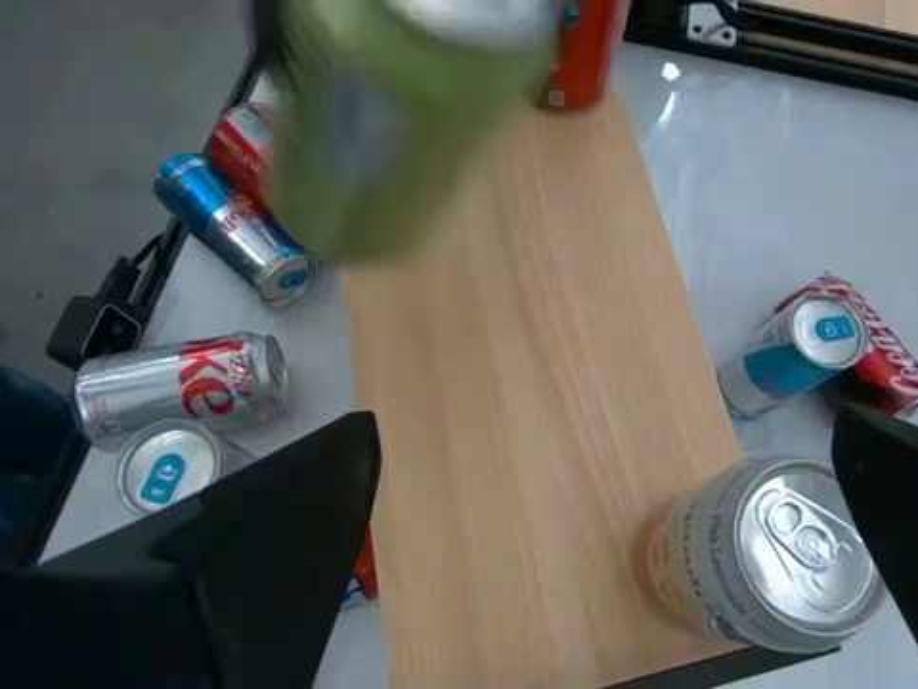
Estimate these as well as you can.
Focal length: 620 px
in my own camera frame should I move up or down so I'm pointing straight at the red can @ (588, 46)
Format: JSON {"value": "up"}
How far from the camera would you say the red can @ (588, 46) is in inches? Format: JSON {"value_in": 14.5}
